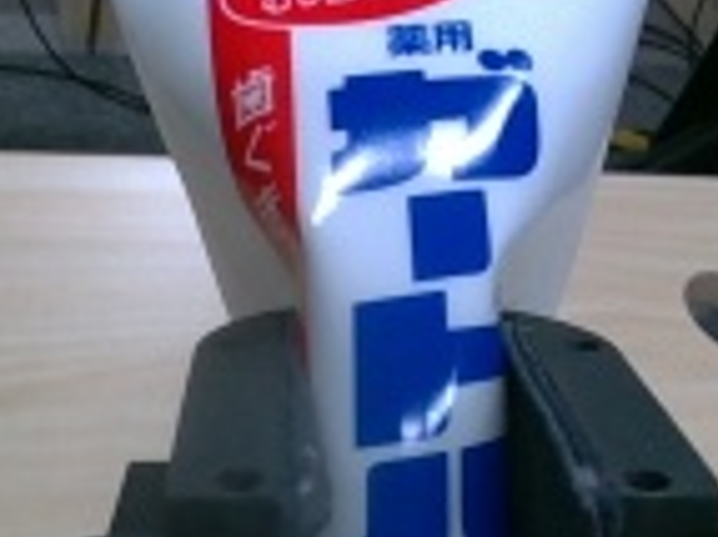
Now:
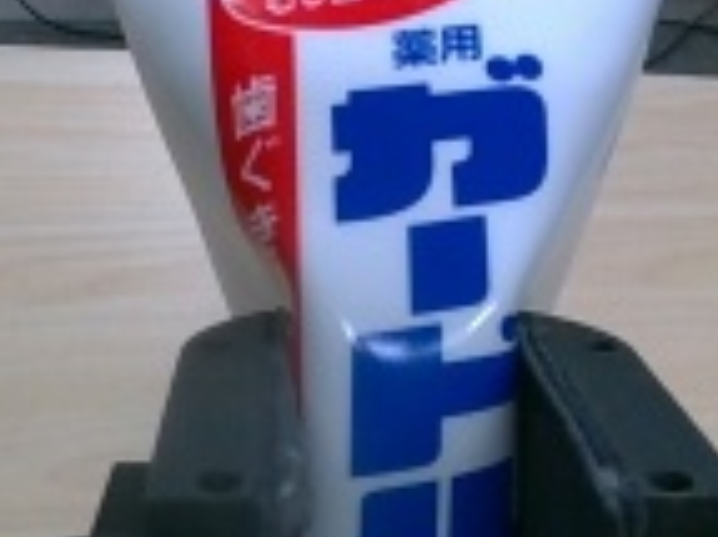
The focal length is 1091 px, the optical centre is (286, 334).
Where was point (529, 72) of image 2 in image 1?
moved
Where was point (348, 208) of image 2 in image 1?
moved
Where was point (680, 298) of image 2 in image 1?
hidden
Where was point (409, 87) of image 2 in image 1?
moved
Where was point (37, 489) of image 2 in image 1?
out of view
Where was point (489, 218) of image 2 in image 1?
moved
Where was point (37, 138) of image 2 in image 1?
out of view
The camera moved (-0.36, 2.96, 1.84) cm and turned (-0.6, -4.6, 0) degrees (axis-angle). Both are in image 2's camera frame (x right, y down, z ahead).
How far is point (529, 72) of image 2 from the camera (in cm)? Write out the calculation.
In image 1: it moved, so can't triangulate
Depth by eye ≈ 9.4 cm
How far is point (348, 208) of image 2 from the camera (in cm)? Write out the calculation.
In image 1: it moved, so can't triangulate
Depth by eye ≈ 9.3 cm
